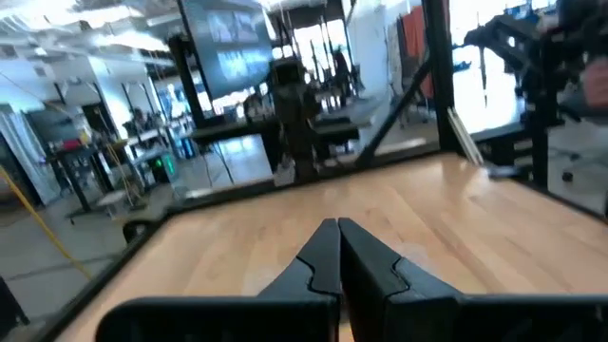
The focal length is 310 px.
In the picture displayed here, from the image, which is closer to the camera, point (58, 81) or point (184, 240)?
point (184, 240)

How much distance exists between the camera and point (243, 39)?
4.606ft

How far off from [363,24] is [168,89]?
3114 millimetres

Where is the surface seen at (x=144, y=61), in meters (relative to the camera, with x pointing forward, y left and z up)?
(4.663, 2.469, 1.728)

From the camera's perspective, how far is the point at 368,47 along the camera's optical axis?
4357 millimetres

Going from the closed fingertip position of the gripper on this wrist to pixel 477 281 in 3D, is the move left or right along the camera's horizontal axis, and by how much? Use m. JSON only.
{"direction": "right", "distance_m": 0.175}

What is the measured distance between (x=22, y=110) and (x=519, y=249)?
5.483 metres

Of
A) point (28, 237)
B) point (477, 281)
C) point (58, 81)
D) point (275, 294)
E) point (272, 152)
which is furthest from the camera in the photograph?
point (58, 81)

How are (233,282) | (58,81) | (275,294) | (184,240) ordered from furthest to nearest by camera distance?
(58,81) → (184,240) → (233,282) → (275,294)

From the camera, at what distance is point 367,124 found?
1041mm

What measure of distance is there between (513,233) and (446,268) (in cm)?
11.4

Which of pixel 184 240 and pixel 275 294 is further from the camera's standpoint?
pixel 184 240

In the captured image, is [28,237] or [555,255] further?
[28,237]

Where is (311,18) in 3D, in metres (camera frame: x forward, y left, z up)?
(4.042, -0.061, 2.057)

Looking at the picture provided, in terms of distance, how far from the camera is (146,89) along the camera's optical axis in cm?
470.4

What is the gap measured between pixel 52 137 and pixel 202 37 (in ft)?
13.249

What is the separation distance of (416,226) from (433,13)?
48.8cm

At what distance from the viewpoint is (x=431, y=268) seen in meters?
0.369

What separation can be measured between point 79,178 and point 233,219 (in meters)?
4.467

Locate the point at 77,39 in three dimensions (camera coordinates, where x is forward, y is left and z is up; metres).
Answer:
(4.271, 3.216, 1.894)

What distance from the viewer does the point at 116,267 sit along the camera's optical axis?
558 millimetres

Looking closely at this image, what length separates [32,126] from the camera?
154.31 inches

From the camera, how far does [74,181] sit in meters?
4.007

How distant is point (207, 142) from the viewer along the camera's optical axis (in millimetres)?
1289

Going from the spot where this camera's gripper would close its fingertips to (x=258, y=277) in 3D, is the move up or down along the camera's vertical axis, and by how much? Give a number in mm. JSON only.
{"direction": "down", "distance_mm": 128}

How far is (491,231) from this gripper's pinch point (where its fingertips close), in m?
0.387

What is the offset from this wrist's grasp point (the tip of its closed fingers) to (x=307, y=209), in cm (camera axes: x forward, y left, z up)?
(52.1, 0.8, -5.3)
